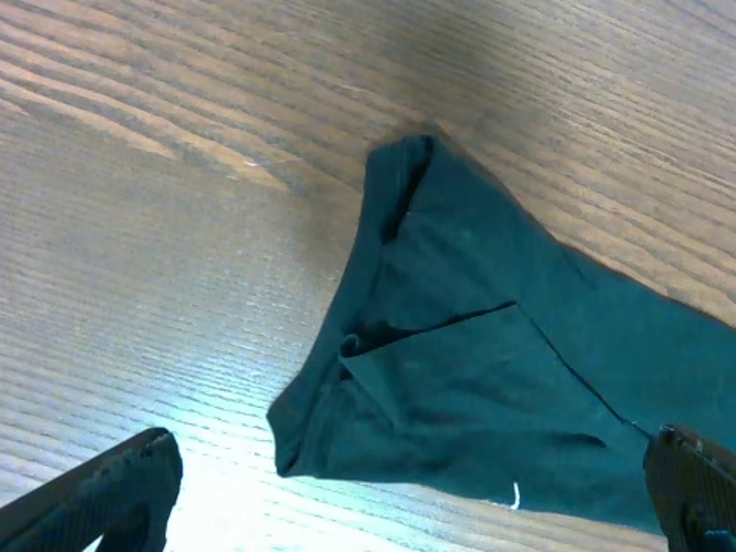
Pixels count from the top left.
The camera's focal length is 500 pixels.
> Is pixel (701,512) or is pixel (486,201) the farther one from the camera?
Pixel (486,201).
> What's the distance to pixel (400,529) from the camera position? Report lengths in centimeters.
27.5 centimeters.
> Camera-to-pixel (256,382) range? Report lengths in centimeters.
27.3 centimeters.
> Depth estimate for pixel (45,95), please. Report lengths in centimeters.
27.3 centimeters.
